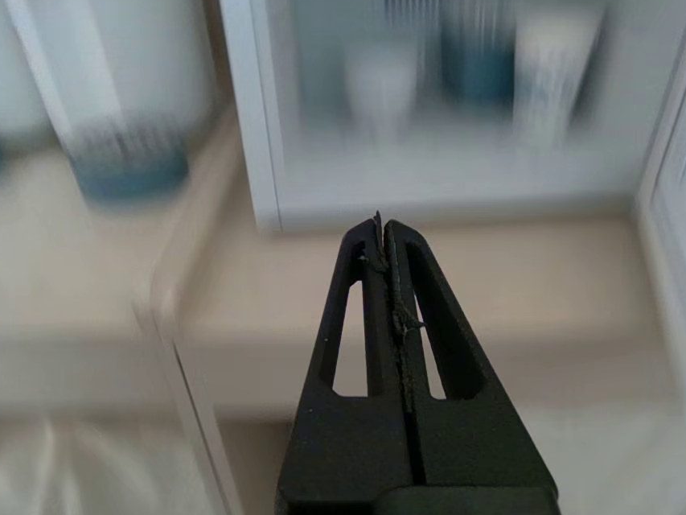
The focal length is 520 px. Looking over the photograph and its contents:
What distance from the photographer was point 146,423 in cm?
66.3

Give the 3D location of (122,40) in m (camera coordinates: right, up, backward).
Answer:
(-0.234, 0.231, -0.556)

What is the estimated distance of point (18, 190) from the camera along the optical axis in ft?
1.93

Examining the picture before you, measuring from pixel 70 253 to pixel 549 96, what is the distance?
460 millimetres

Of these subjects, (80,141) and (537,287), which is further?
(80,141)

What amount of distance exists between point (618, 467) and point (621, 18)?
48.0 cm

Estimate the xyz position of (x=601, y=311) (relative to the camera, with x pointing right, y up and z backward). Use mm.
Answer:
(193, -40, -391)

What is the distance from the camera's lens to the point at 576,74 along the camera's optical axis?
1.534ft

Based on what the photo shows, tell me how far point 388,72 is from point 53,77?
381 millimetres

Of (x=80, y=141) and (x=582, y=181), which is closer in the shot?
(x=582, y=181)

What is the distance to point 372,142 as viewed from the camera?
1.701 feet

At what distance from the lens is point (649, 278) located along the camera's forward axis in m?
0.42

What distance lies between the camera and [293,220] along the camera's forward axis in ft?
1.54

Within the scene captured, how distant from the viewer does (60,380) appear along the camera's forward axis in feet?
1.39

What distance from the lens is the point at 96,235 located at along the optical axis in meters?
0.50

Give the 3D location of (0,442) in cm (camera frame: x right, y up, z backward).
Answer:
(-44.0, -23.8, -66.1)

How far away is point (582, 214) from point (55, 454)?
2.207 ft

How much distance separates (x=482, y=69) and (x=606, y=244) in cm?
20.8

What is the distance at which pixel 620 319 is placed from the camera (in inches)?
15.11

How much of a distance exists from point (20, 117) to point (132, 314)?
0.42 metres
